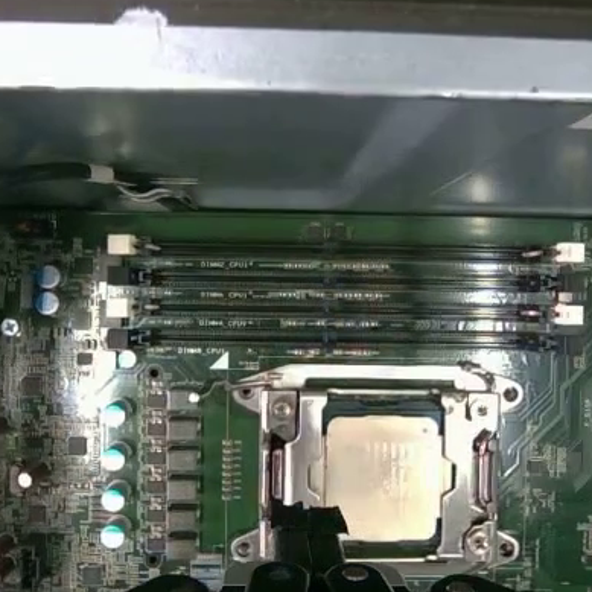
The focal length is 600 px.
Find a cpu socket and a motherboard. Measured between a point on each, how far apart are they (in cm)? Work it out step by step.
Cpu socket: at (390, 445), depth ≈ 20.8 cm
Motherboard: at (519, 401), depth ≈ 21.7 cm
Gap in the image plane ≈ 5.1 cm
Depth gap = 21.7 - 20.8 = 0.9 cm
Total distance = sqrt(gap in the image plane^2 + depth gap^2) = sqrt(5.1^2 + 0.9^2) = 5.2 cm
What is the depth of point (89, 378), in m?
0.214
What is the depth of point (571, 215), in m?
0.205
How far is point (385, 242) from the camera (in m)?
0.215
